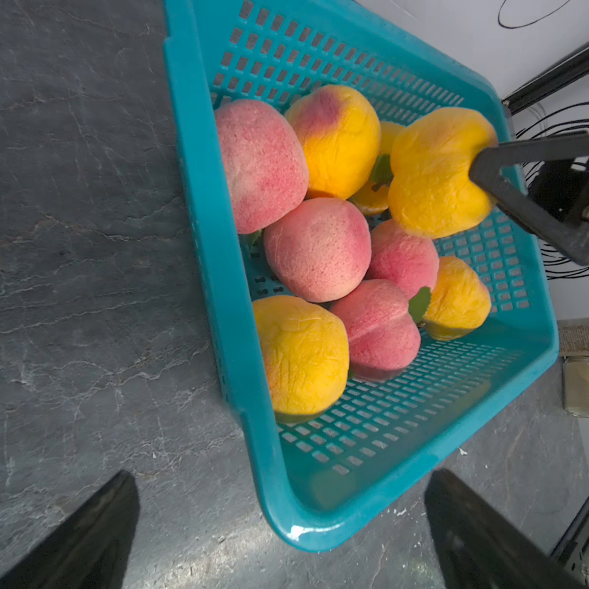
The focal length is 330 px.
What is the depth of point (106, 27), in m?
0.223
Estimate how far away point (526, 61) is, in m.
0.617
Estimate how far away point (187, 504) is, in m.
0.204
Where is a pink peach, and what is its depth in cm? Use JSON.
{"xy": [318, 250], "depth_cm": 21.3}
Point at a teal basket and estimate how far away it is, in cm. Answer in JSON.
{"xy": [334, 467], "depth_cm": 16.1}
